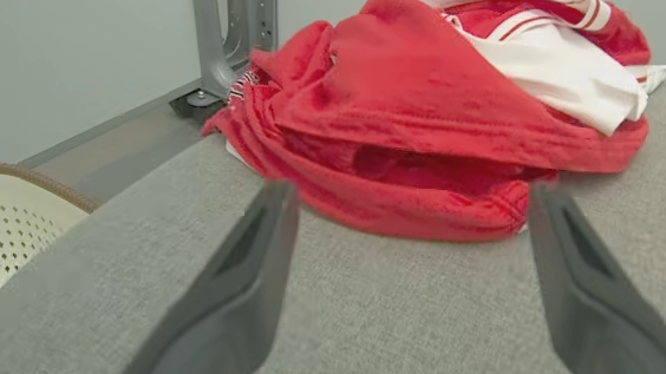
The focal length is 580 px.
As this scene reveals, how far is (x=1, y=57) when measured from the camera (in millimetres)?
698

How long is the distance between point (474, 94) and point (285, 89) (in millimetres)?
112

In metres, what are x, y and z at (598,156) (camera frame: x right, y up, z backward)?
(0.134, 0.015, -0.280)

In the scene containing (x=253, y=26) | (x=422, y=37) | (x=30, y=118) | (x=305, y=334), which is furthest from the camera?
(x=253, y=26)

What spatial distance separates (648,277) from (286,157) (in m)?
0.17

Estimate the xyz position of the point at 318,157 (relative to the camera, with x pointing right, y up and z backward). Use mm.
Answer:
(-6, 14, -275)

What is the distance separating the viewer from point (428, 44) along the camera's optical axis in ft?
0.90

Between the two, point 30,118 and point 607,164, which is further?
point 30,118

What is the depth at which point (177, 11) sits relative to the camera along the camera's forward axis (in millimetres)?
864

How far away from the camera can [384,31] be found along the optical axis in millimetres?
296

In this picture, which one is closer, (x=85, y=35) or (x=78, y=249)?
(x=78, y=249)

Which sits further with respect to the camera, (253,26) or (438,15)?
(253,26)

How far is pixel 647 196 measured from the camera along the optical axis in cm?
29.3

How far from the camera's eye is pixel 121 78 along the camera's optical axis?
33.08 inches

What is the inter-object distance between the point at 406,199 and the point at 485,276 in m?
0.05

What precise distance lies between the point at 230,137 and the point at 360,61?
86 mm

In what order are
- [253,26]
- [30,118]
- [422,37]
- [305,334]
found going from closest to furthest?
1. [305,334]
2. [422,37]
3. [30,118]
4. [253,26]

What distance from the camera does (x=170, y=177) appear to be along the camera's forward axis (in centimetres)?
30.8

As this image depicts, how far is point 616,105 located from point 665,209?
0.198 ft

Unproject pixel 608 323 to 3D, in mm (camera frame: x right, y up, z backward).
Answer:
(38, -19, -76)

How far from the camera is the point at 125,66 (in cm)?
83.8

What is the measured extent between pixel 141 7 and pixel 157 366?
2.698ft

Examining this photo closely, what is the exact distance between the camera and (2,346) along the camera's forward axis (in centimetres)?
22.9
